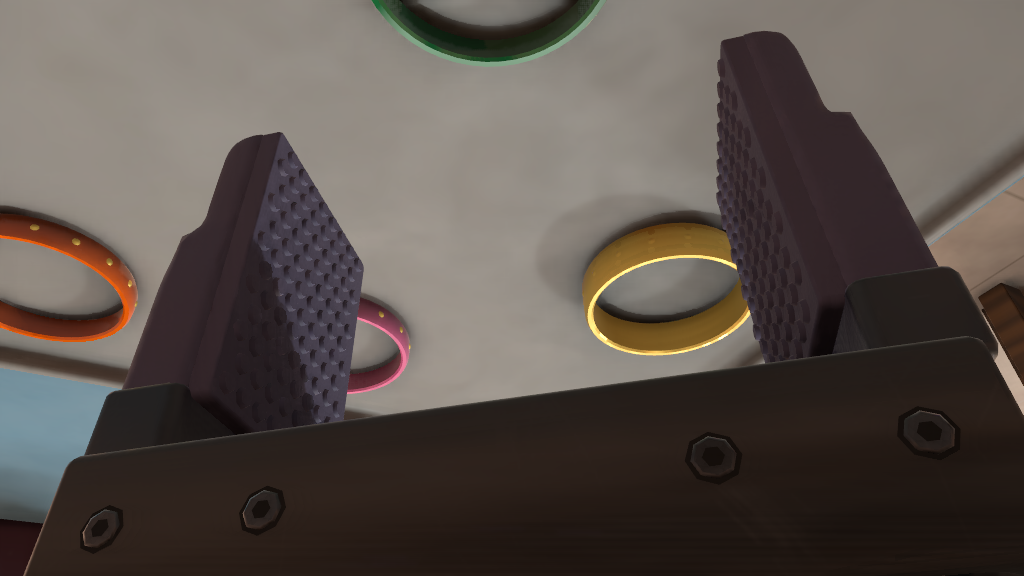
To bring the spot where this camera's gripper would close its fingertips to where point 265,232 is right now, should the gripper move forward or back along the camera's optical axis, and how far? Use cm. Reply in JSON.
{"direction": "back", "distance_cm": 2.2}

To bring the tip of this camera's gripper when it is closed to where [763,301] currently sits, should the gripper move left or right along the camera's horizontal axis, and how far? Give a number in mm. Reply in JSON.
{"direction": "right", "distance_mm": 38}

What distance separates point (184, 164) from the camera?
0.205m

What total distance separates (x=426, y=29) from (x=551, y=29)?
3.0cm

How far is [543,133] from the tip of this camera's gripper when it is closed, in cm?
7.4

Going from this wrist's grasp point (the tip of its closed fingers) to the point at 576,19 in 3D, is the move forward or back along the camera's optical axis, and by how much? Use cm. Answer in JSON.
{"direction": "forward", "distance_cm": 3.5}

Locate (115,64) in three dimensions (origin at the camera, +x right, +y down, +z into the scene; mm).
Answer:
(-101, -57, 178)

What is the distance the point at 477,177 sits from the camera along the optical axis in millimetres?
212

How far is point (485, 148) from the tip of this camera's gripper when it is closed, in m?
0.076

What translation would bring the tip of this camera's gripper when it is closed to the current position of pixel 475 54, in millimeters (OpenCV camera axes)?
(-9, -35, 41)

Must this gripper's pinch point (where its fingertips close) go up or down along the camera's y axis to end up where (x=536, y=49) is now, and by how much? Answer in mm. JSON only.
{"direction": "up", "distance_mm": 36}

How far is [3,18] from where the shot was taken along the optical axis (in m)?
0.168

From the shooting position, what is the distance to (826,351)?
8.5cm

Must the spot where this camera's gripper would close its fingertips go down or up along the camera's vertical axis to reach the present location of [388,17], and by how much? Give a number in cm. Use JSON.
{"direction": "up", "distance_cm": 4.0}

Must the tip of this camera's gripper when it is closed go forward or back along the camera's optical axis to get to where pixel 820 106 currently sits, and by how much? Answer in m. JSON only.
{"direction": "back", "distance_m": 0.034}

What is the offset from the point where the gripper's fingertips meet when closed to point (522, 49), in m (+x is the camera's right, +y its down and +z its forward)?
(0.002, -0.036, 0.041)

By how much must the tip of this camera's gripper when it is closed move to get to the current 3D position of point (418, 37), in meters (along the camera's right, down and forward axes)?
(-0.023, -0.037, 0.036)

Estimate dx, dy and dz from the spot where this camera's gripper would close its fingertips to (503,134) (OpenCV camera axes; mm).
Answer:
(-3, -22, 70)
